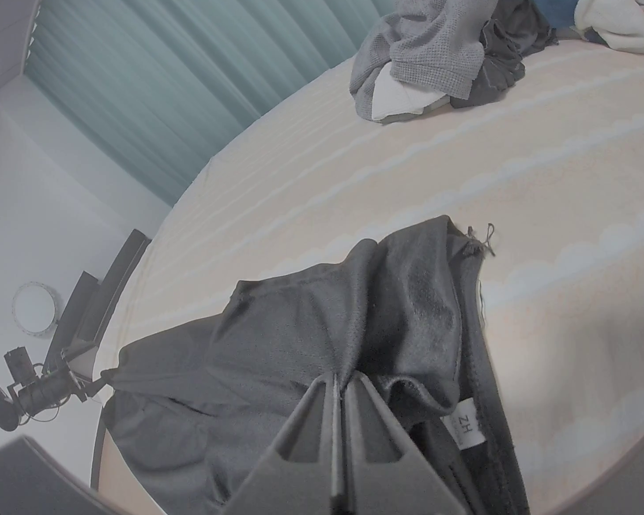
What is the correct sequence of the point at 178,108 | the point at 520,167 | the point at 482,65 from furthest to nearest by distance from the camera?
the point at 178,108, the point at 482,65, the point at 520,167

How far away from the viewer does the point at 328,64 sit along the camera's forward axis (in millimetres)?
1089

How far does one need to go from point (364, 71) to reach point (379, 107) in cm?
10.1

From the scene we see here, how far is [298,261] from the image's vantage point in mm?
205

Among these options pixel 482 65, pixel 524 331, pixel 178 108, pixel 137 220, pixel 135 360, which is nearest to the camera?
pixel 524 331

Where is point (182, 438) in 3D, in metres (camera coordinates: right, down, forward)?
(-0.125, 0.158, 0.151)

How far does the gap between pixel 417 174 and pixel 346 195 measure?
70mm

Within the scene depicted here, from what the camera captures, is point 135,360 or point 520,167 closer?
point 520,167

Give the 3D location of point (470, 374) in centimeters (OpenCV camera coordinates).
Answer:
(6.0, 4.8, 7.6)

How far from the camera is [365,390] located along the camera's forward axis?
0.075 metres

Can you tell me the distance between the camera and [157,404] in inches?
7.75

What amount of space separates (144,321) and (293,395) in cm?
49.2

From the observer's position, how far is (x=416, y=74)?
0.573ft

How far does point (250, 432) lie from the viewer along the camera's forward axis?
0.394ft

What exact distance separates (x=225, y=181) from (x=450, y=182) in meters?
0.608

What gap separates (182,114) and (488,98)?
197.9cm

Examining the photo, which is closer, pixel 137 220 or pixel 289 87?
pixel 289 87

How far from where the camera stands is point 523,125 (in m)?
0.129

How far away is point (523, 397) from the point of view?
0.065 m

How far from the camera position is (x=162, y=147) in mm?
1662

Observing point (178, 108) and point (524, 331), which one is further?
point (178, 108)

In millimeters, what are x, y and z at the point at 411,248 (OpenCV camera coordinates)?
(48, -5, 117)

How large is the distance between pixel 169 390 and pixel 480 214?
0.317 metres
